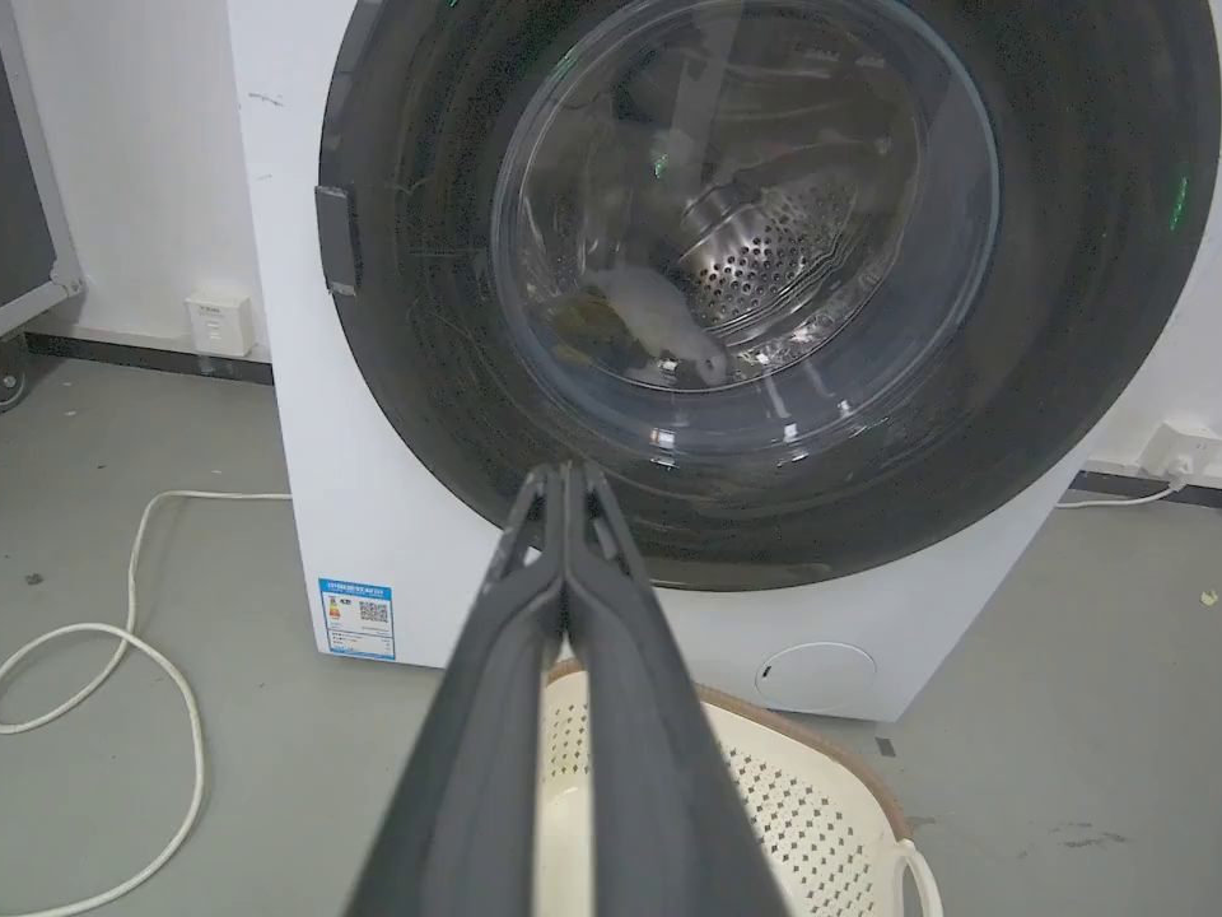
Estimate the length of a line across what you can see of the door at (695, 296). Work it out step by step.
Physical size: about 48.4 cm
Edges: (335, 296), (1178, 296)
Size in pixels = 1178 - 335 = 843 px
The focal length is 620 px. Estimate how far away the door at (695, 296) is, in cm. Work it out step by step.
Depth = focal length * physical size / size in pixels = 620 * 48.4 / 843 = 35.6 cm
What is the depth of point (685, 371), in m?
0.47
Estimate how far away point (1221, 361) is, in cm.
96.5
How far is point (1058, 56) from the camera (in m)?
0.29
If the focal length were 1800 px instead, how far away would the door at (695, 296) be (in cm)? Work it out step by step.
Depth = focal length * physical size / size in pixels = 1800 * 48.4 / 843 = 103.3 cm
